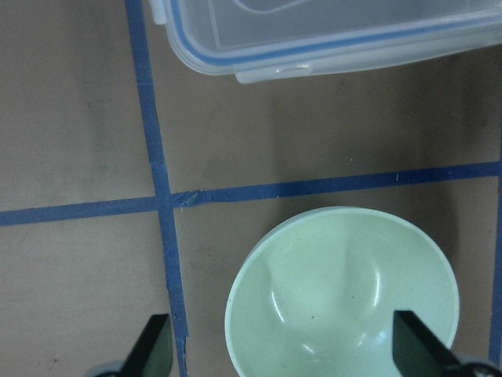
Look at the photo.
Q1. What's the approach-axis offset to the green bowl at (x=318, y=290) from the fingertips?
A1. It's 9.6 cm.

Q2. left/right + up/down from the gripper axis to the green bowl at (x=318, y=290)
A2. You'd move 3.4 cm right and 2.6 cm down.

